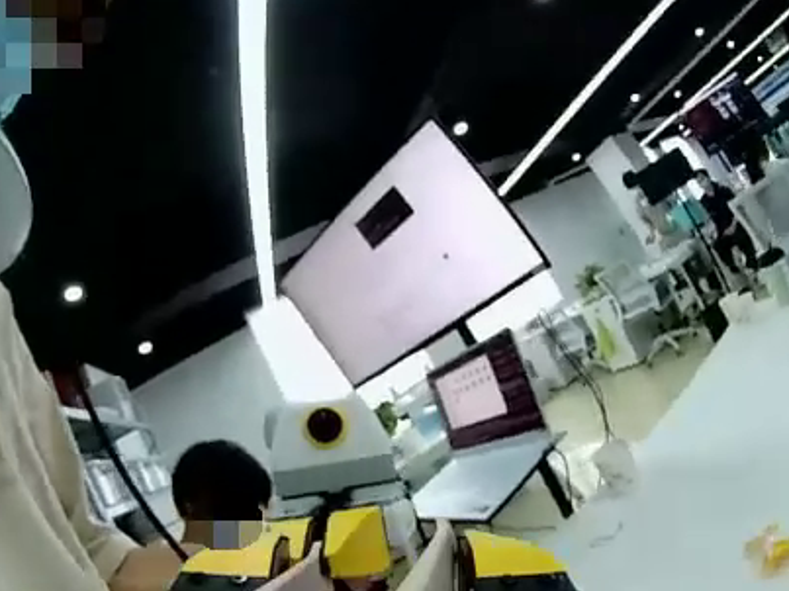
**Question:** Give your best guess for how wide the big wall screen near (404, 249) is. Answer in inches.
**Answer:** 13.5

